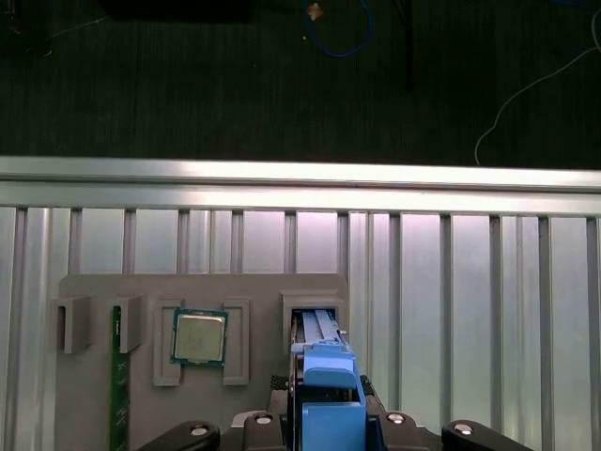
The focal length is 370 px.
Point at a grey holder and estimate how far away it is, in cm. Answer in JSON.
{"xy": [254, 292], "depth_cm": 26.9}
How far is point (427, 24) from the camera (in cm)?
114.3
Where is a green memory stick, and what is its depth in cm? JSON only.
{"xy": [118, 377], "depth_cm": 24.5}
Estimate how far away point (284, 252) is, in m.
0.28
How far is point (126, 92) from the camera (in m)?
1.09
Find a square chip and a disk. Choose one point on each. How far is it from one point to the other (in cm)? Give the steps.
Square chip: at (198, 336), depth ≈ 25.3 cm
Disk: at (324, 377), depth ≈ 12.5 cm
Gap across the image ≈ 8.1 cm
Depth gap = 25.3 - 12.5 = 12.8 cm
Straight-line distance = √(gap across the image² + depth gap²) = √(8.1² + 12.8²) = 15.1 cm
